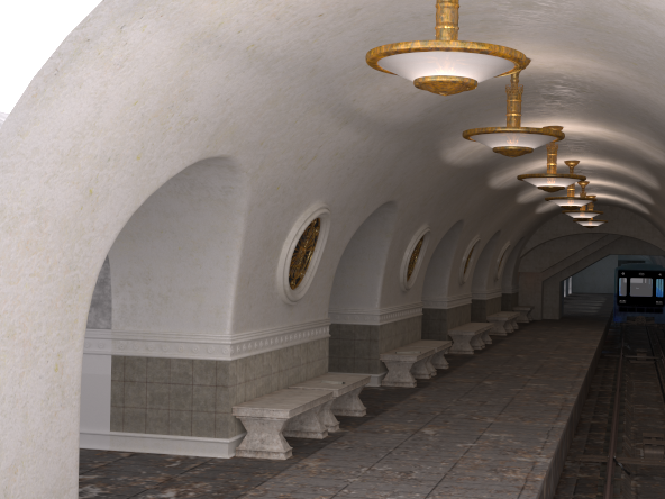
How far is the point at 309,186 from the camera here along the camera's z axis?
35.4 ft

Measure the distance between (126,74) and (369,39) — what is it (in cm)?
246

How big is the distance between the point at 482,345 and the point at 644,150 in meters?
9.51

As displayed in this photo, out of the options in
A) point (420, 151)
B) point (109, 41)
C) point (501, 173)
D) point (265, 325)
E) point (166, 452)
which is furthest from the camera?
point (501, 173)

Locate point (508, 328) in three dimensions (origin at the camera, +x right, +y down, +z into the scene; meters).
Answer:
(5.06, 2.28, 28.35)

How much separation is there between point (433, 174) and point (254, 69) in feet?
25.0

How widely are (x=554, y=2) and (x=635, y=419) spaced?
1431cm

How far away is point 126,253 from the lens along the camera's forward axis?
10.2 m

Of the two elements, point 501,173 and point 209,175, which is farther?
point 501,173

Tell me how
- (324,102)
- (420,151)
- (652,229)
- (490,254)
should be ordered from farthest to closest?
(652,229) → (490,254) → (420,151) → (324,102)

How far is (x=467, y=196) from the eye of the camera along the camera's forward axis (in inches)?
730

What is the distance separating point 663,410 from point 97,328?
14.7 metres

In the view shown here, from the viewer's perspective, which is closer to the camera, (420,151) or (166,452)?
(166,452)

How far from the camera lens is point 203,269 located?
10059 millimetres

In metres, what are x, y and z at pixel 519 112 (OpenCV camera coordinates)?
(1.83, -1.34, 9.67)

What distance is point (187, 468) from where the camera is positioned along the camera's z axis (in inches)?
375

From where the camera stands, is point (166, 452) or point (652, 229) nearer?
point (166, 452)

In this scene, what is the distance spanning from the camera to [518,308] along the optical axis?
33260 millimetres

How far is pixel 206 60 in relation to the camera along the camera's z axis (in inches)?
275

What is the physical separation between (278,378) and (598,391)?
550 inches

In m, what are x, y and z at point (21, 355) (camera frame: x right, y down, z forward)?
(-2.02, 0.70, 6.69)

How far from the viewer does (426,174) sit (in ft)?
47.9

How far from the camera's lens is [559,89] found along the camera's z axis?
36.7 ft
